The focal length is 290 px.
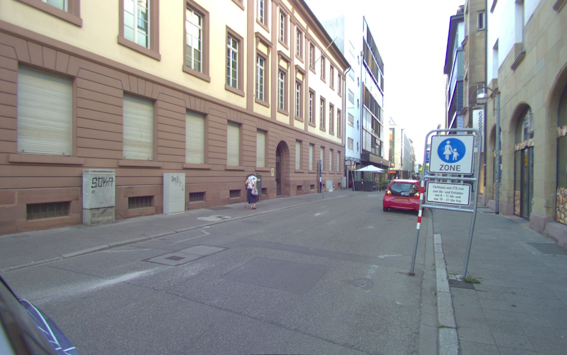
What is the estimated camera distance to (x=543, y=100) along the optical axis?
7625 millimetres

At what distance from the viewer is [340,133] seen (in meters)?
32.4

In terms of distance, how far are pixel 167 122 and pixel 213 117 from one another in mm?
2674

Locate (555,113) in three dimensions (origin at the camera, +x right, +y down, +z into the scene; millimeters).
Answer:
(6640, -1462, 7089)

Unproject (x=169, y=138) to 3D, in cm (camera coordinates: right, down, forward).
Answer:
(-409, -137, 1099)

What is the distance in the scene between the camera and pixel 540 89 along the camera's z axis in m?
7.67

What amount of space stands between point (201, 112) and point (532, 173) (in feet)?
39.5

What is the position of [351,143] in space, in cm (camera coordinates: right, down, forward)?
(911, -406, 3719)

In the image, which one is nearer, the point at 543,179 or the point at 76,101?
the point at 543,179

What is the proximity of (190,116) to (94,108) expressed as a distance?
4118 millimetres

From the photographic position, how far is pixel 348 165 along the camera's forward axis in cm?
3324

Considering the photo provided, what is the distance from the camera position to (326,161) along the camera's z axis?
27.9 m

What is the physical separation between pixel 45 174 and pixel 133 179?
249 cm

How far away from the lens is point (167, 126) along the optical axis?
35.8ft

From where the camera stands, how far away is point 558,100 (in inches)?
274

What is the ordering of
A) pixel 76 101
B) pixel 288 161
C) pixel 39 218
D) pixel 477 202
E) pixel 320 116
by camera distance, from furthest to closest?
pixel 320 116, pixel 288 161, pixel 76 101, pixel 39 218, pixel 477 202

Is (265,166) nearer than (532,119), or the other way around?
(532,119)

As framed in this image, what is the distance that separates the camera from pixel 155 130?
10.6m

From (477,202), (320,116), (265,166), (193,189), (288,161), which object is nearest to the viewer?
(477,202)

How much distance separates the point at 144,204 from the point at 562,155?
1191 cm

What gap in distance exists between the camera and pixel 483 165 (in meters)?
4.16

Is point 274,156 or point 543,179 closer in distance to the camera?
point 543,179

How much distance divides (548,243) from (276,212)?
8.63m
